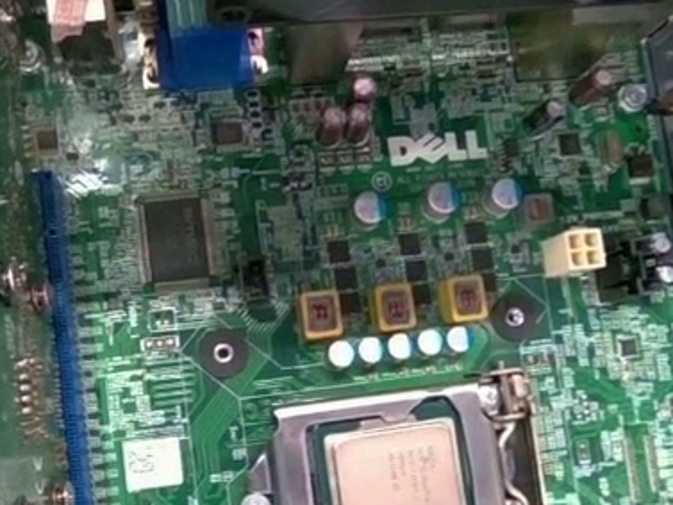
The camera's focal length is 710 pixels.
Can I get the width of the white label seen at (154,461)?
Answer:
1.3 centimetres.
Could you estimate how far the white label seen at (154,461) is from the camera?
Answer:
16.8 centimetres.
